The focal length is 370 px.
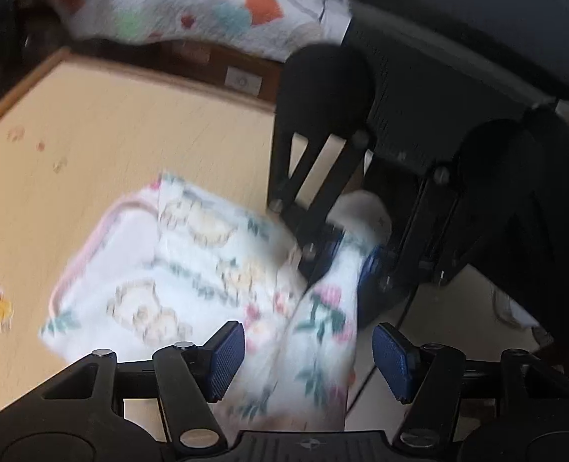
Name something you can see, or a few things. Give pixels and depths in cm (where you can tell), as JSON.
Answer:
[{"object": "cloth strip", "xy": [316, 344]}, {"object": "patterned quilt", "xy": [196, 5], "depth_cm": 80.4}]

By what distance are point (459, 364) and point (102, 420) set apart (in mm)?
90

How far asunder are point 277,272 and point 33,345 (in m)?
0.177

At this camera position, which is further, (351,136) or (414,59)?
(351,136)

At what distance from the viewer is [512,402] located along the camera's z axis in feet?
0.208

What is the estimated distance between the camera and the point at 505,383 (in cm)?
7.4

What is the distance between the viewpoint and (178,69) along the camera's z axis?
1160 millimetres

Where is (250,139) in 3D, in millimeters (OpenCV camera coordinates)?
(-35, -91, 369)

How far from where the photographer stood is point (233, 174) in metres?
0.333

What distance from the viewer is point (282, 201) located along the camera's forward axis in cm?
20.0

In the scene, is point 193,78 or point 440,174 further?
point 193,78

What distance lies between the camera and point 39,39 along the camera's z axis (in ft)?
2.840

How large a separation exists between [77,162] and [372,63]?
267mm

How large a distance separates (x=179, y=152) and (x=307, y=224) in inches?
7.26

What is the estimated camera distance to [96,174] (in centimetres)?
29.2

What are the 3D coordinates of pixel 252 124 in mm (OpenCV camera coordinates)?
(-35, -113, 386)

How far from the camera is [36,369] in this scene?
188 mm

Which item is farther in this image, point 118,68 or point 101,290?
point 118,68
